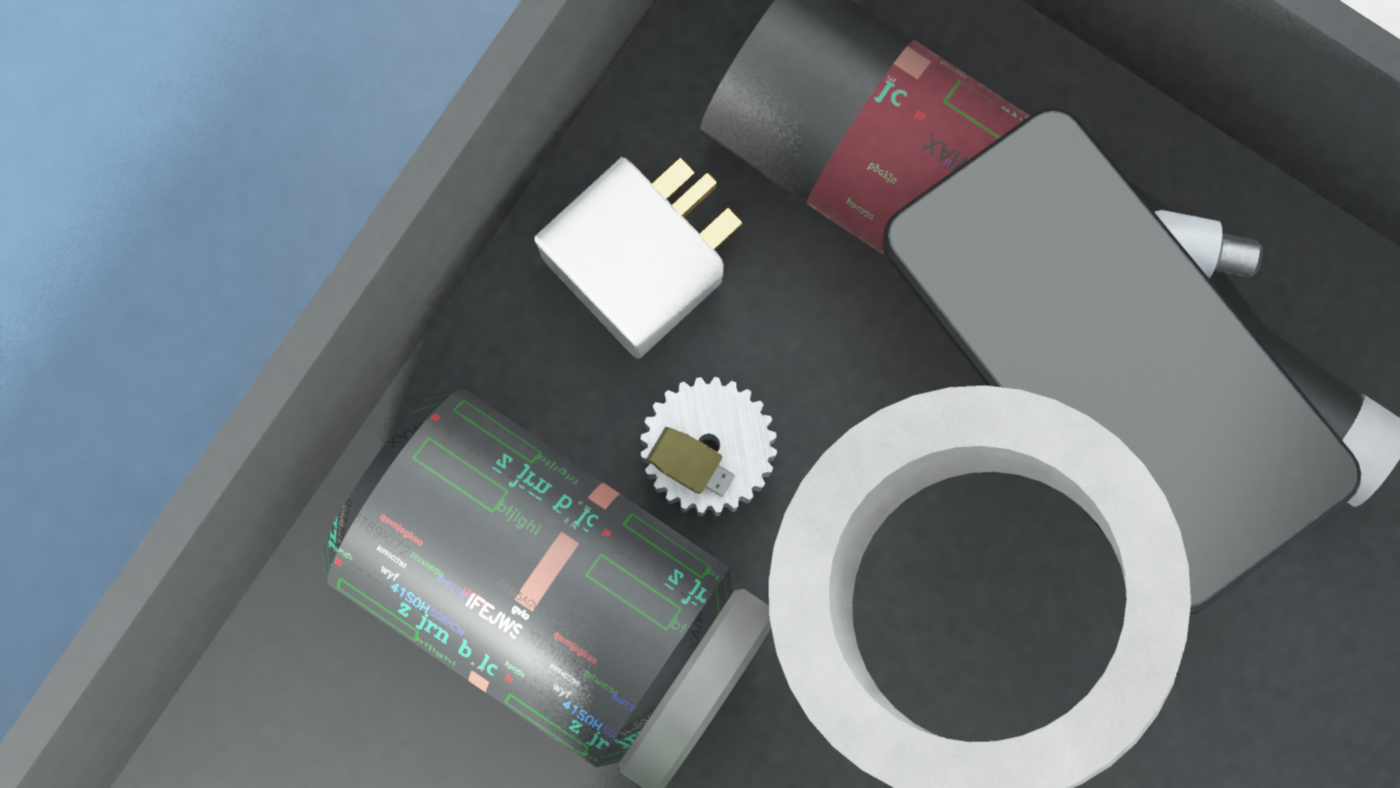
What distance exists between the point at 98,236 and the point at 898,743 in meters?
0.320

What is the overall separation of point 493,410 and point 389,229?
0.289 ft

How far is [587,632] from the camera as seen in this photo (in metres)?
0.637

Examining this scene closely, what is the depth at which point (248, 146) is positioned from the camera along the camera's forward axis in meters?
0.727

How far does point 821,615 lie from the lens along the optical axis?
22.87 inches

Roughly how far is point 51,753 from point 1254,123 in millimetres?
405

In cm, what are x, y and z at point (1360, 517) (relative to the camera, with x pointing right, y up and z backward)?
(21.0, -3.9, -71.3)

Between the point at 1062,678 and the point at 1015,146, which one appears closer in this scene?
the point at 1015,146

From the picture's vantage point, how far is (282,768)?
70.2cm

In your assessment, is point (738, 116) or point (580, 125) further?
point (580, 125)

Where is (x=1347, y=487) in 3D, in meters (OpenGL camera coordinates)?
(0.179, -0.026, -0.618)

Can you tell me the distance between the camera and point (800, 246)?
2.367 ft

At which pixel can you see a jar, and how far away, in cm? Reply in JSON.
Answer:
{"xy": [544, 587], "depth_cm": 63.8}

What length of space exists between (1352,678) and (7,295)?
1.462 ft

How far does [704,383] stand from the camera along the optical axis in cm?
69.5

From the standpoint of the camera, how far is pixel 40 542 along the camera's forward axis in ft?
2.337

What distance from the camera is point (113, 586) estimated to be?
591mm

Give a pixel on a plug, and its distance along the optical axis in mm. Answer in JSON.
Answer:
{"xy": [637, 251], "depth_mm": 676}

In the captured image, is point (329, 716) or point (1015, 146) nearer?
point (1015, 146)
